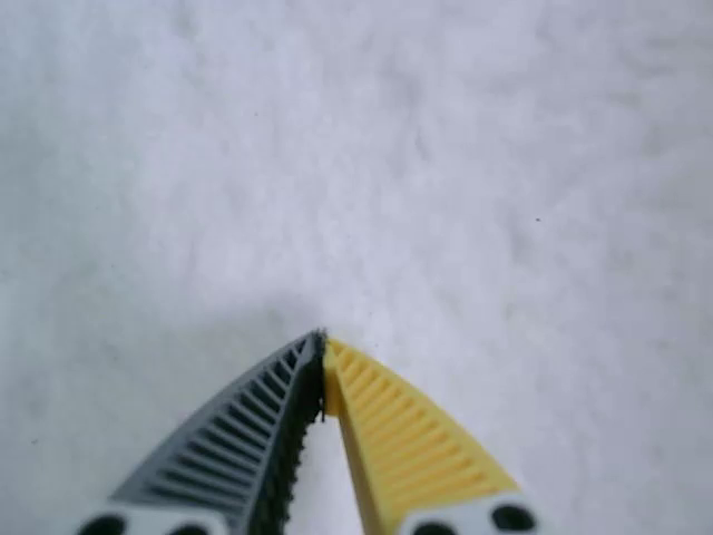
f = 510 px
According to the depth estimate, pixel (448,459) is 0.088 m from the camera.
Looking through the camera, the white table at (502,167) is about 0.136 m away.
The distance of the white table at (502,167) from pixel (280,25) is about 0.073 m.
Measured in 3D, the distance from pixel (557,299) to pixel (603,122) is 0.049 m.
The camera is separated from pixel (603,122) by 0.136 m.
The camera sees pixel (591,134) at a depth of 0.136 m.
